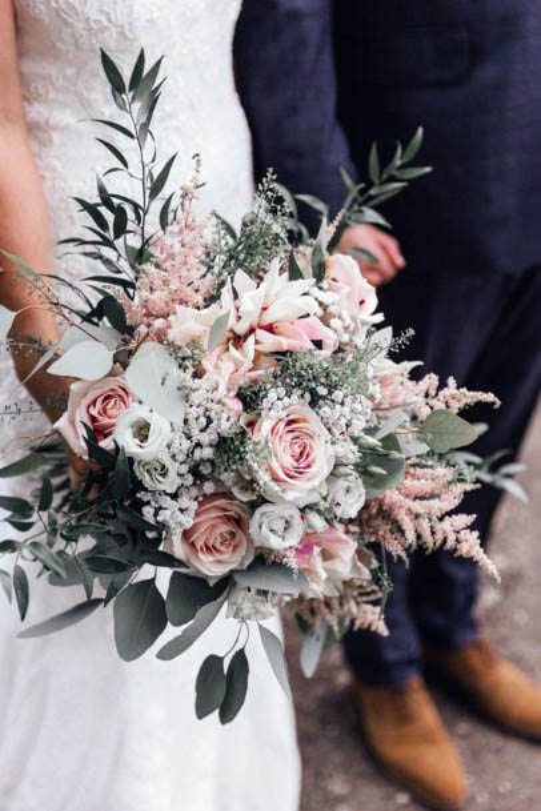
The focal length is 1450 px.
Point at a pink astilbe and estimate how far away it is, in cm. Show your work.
Pixel: (172, 272)
Endpoints: (148, 332), (193, 187)
Apparent span = √((193 - 148)² + (332 - 187)²) = 152 px
Real span ≈ 11.4 cm
Distance = focal length · real span / apparent span = 1450 · 11.4 / 152 = 108.8 cm
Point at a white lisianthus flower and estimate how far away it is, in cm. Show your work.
Pixel: (141, 433)
Endpoints: (120, 416), (163, 449)
Apparent span = √((163 - 120)² + (449 - 416)²) = 54 px
Real span ≈ 3.8 cm
Distance = focal length · real span / apparent span = 1450 · 3.8 / 54 = 102.0 cm
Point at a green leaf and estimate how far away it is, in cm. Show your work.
Pixel: (61, 619)
Endpoints: (19, 638), (103, 601)
Apparent span = √((103 - 19)² + (638 - 601)²) = 92 px
Real span ≈ 7.4 cm
Distance = focal length · real span / apparent span = 1450 · 7.4 / 92 = 116.6 cm
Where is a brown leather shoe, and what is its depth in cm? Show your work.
Pixel: (412, 742)
Endpoints: (359, 682), (457, 807)
Apparent span = √((457 - 359)² + (807 - 682)²) = 159 px
Real span ≈ 19.4 cm
Distance = focal length · real span / apparent span = 1450 · 19.4 / 159 = 176.9 cm
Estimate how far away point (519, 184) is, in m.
1.522
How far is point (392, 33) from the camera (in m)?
1.459
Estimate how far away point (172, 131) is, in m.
1.303
